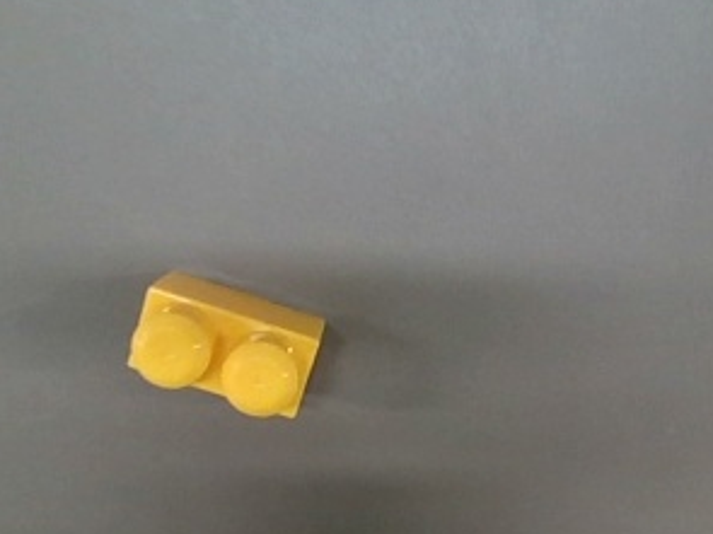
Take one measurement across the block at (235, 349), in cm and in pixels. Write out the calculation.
Actual size ≈ 6.1 cm
Edges: (140, 320), (310, 373)
Size in pixels = sqrt((310 - 140)^2 + (373 - 320)^2) = 178 px
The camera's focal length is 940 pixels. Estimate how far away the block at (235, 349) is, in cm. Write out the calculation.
Distance from the camera = focal length * actual size / size in pixels = 940 * 6.1 / 178 = 32.2 cm
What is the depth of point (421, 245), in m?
0.360
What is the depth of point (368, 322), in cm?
36.7
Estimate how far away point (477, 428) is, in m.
0.379
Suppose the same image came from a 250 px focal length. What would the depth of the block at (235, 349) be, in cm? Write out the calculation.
Distance from the camera = focal length * actual size / size in pixels = 250 * 6.1 / 178 = 8.6 cm
